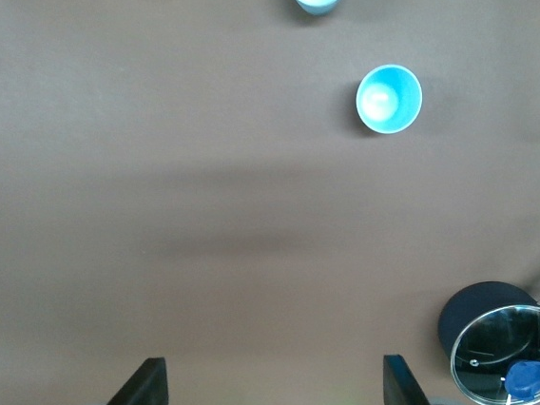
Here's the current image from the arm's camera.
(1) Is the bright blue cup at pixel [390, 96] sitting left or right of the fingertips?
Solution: right
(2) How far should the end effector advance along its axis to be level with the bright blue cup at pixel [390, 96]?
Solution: 0.350 meters
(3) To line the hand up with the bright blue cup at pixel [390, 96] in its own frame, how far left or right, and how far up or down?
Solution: 0.133 meters to the right, then 0.195 meters up
